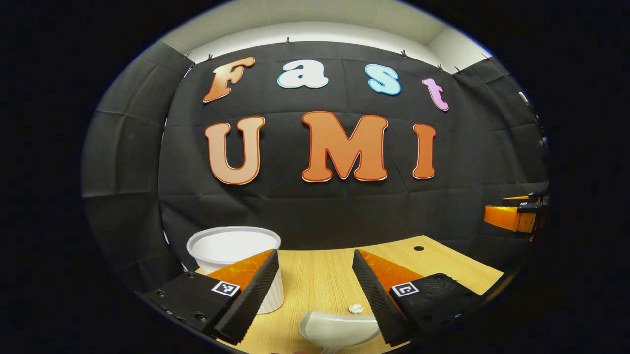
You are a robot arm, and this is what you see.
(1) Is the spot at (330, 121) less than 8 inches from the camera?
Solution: No
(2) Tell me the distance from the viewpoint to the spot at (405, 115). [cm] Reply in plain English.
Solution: The spot at (405, 115) is at a depth of 53.2 centimeters.
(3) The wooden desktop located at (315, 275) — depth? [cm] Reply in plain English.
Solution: Seen from the camera, the wooden desktop located at (315, 275) lies at a depth of 41.5 centimeters.
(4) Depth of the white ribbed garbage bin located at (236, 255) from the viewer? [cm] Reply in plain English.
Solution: Looking through the camera, the white ribbed garbage bin located at (236, 255) is about 33.6 centimeters away.
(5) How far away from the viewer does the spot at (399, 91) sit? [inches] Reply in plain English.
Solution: The distance between the lens and the spot at (399, 91) is 20.9 inches.
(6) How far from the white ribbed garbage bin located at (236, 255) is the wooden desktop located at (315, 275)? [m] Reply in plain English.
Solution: As the crow flies, the wooden desktop located at (315, 275) to the white ribbed garbage bin located at (236, 255) is 0.252 meters.
